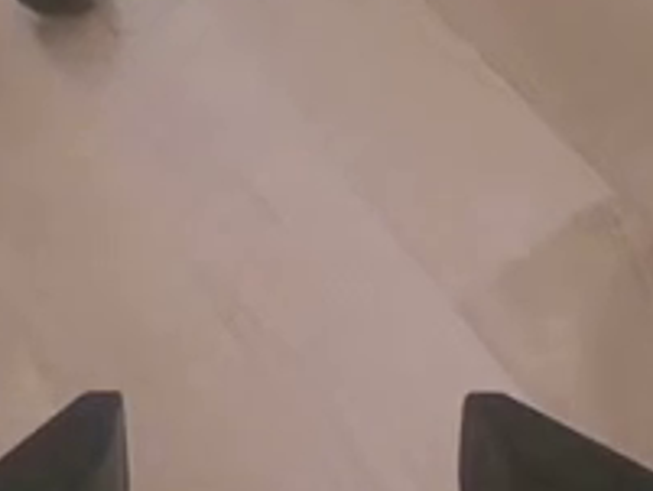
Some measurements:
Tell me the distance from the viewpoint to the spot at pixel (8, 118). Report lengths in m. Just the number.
0.309
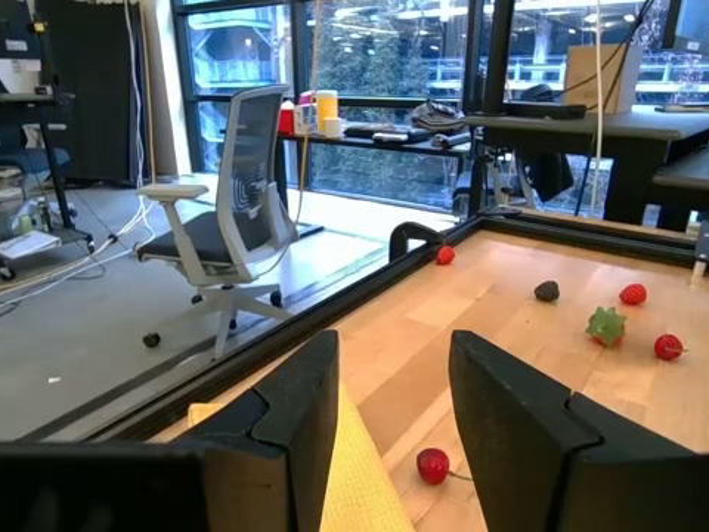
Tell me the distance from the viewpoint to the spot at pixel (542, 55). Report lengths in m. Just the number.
3.354
